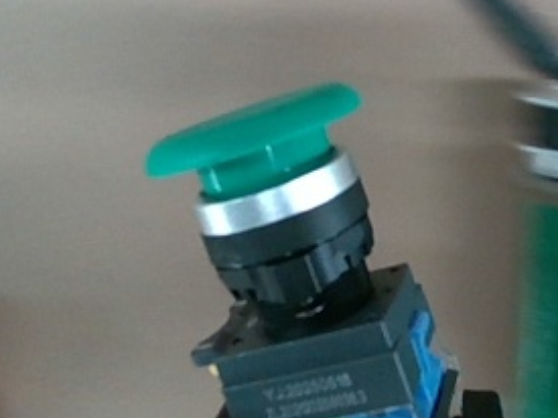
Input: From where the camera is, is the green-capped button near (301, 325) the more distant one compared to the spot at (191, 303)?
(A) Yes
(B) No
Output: B
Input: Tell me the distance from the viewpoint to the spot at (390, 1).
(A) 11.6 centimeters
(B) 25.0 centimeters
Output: B
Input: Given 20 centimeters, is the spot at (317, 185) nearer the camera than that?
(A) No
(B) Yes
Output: B
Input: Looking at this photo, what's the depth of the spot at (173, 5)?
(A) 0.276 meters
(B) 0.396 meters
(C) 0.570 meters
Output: A
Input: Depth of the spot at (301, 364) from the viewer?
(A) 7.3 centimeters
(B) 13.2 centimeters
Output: B
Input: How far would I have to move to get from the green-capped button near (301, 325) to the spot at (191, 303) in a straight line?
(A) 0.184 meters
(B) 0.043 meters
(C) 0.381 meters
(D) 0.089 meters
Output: A
